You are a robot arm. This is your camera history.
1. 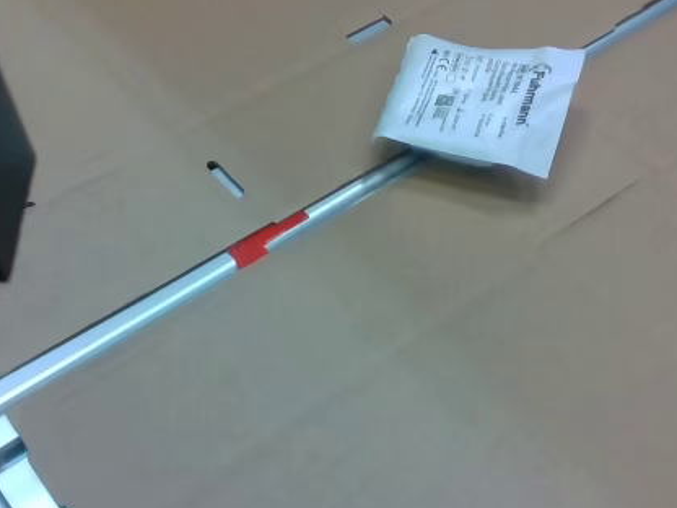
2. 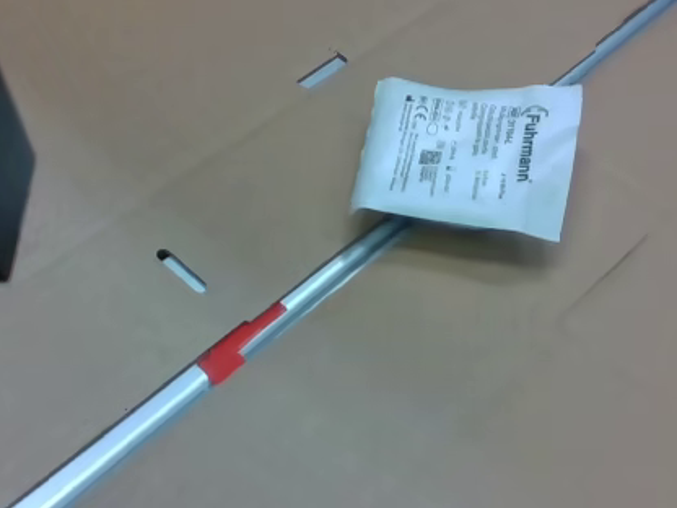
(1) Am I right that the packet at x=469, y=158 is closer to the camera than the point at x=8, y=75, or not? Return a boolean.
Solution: True
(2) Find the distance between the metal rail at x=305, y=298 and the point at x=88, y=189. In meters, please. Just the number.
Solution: 0.106
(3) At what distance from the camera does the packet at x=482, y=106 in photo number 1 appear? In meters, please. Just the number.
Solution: 0.465
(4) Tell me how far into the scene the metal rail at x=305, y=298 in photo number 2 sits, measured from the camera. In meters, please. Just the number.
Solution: 0.391
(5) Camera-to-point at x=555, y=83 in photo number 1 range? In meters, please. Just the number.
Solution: 0.466
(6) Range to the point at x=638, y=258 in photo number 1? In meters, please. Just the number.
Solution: 0.446
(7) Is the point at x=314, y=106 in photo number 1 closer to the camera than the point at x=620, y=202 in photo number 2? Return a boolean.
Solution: False
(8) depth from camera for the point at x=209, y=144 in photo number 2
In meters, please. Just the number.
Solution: 0.441
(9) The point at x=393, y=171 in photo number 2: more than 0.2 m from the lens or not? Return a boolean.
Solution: True
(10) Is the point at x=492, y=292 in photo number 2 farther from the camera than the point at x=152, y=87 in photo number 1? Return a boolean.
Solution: False
